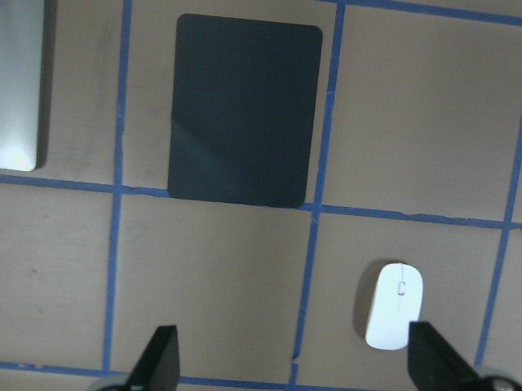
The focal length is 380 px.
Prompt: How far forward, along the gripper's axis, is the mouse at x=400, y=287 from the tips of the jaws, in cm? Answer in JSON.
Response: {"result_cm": 29.7}

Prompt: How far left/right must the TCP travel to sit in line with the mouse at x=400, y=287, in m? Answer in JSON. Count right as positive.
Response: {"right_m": 0.155}

